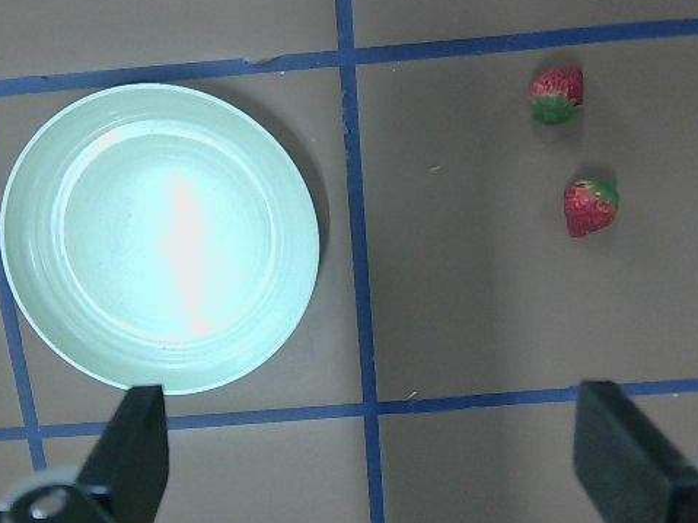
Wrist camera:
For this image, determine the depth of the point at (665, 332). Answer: Looks like 46.9 centimeters.
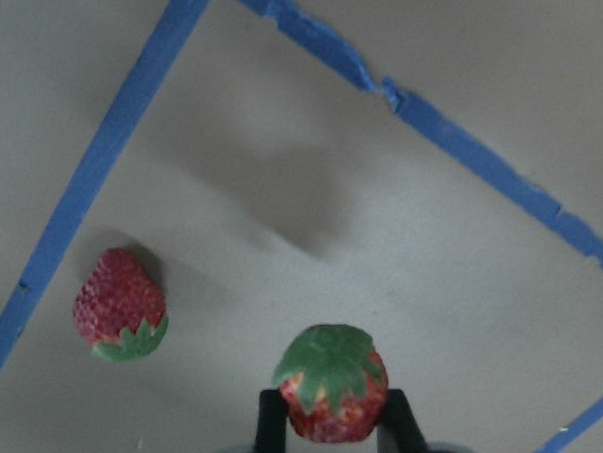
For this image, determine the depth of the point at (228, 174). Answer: Looks like 18.1 centimeters.
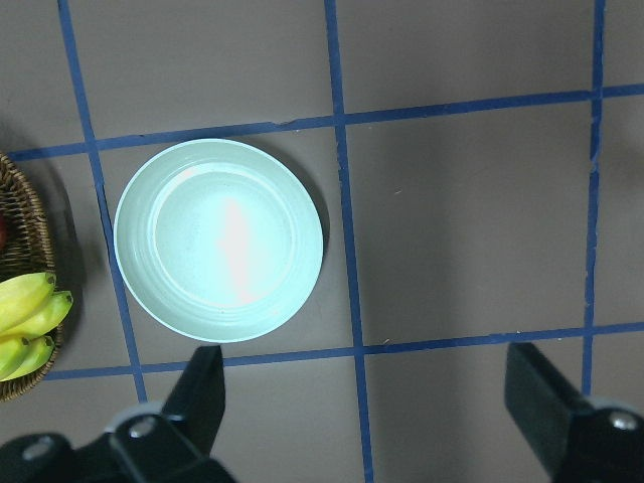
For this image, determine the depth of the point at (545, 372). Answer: Looks like 12.3 centimeters.
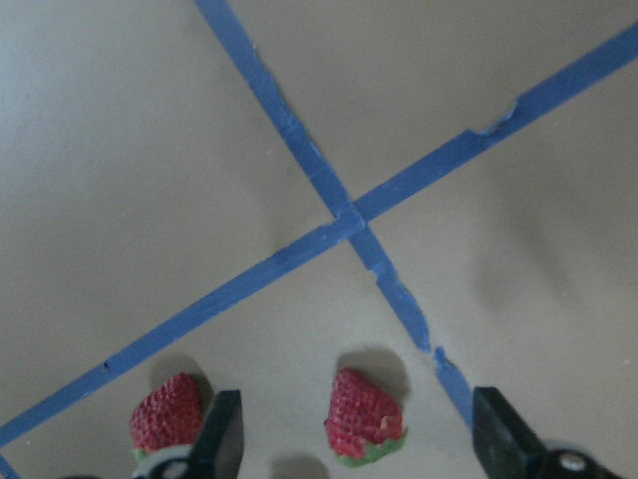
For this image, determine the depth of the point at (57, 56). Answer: Looks like 18.1 centimeters.
